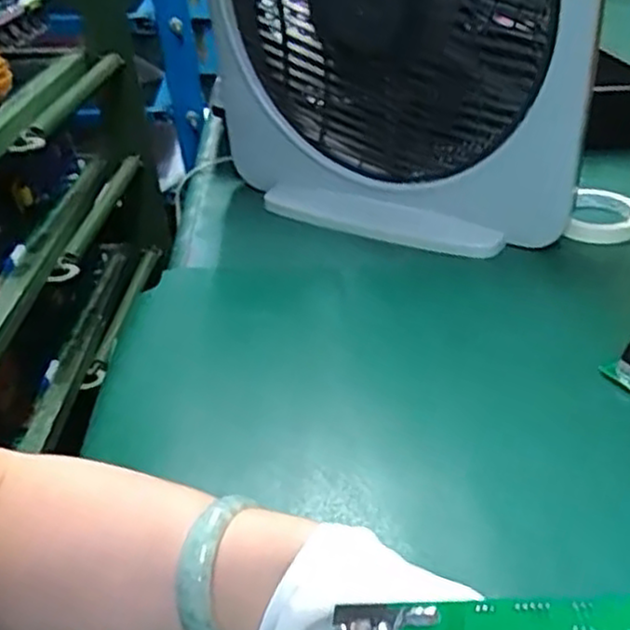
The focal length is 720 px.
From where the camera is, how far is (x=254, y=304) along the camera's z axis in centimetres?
60.9

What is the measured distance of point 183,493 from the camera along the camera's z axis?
1.152 feet

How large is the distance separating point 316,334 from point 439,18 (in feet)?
0.849

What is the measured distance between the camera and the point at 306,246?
2.246 ft

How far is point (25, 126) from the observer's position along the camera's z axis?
2.145 feet

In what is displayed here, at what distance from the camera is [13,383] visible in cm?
72.5

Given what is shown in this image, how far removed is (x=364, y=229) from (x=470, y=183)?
11.0cm

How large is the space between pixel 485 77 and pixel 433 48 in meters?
0.049

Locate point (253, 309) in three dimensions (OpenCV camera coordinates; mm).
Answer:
(-48, -4, 604)

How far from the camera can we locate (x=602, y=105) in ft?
2.715

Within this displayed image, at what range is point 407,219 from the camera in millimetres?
681

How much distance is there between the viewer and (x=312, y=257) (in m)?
0.667

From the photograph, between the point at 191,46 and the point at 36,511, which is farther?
the point at 191,46

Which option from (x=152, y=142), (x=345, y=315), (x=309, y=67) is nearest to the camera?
(x=345, y=315)

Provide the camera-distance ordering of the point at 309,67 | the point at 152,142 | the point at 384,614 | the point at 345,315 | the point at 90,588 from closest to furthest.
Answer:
the point at 384,614 < the point at 90,588 < the point at 345,315 < the point at 309,67 < the point at 152,142

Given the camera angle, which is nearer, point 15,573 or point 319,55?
point 15,573

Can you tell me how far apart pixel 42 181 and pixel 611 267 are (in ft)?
1.868

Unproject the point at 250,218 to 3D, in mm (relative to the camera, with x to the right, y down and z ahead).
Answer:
(-60, -94, 735)

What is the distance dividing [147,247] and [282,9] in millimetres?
398

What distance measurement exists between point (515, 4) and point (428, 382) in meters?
0.288

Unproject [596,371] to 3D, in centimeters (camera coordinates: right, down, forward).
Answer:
(20.6, 4.1, 49.9)

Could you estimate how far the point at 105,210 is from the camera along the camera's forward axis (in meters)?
0.921

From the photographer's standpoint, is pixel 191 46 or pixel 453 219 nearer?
pixel 453 219
